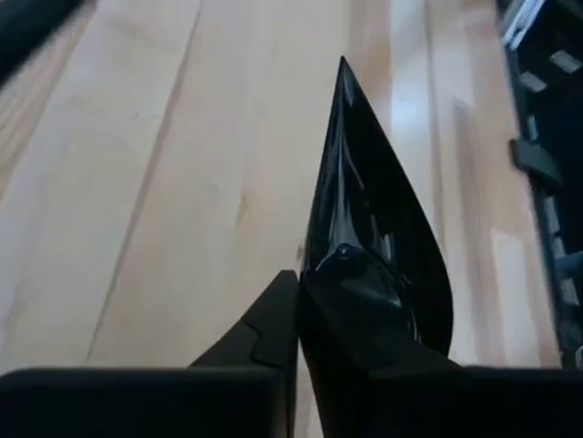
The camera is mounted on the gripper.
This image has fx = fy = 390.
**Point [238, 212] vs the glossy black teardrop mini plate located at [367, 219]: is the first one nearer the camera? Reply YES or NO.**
NO.

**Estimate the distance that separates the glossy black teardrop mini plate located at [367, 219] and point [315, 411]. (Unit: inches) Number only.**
3.9

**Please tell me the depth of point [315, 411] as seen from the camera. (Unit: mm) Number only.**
163

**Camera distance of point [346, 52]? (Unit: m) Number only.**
0.260

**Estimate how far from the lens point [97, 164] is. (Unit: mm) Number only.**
151

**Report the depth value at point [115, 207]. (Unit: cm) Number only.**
14.9

